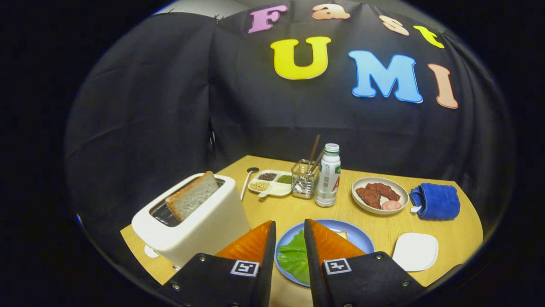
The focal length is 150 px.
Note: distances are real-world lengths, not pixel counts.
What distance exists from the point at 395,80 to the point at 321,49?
0.402 meters

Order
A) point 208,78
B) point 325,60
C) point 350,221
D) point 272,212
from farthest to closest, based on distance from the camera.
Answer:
point 208,78
point 325,60
point 272,212
point 350,221

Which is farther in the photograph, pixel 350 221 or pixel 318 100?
pixel 318 100

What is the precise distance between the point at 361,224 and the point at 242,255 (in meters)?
0.359

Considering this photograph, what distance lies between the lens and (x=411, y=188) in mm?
382

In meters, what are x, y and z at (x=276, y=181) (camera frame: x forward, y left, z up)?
(0.561, -0.015, -0.120)

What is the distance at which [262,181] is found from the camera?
0.552 metres

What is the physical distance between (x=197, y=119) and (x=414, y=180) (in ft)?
3.967

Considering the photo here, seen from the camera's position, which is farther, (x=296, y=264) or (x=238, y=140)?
(x=238, y=140)

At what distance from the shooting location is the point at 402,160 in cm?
53.4

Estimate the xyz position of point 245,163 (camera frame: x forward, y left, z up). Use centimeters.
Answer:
(77.0, 13.8, -5.9)

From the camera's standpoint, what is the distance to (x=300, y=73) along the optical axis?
650 mm

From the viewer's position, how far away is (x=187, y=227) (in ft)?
0.501

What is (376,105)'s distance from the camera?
0.537 m

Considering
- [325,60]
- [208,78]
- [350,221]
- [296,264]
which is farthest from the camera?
[208,78]

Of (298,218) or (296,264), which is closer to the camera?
(296,264)

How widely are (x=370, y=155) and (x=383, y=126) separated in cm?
17.0

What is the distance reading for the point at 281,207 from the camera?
41.8 cm

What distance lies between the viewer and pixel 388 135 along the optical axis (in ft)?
1.796

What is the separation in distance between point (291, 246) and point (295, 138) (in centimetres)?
59.3

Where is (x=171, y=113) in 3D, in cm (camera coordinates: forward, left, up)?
(68.2, 57.0, 26.0)

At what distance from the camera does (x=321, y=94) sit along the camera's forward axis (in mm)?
641

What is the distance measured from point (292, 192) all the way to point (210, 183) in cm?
28.4
